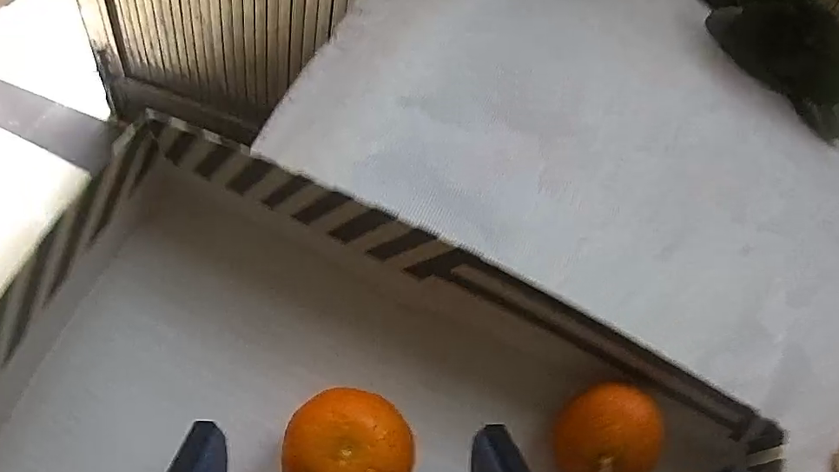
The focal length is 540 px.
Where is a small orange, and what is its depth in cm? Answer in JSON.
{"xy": [346, 448], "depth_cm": 12.1}
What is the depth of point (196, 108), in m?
1.045
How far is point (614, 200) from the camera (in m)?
0.196
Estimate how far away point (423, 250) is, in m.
0.142
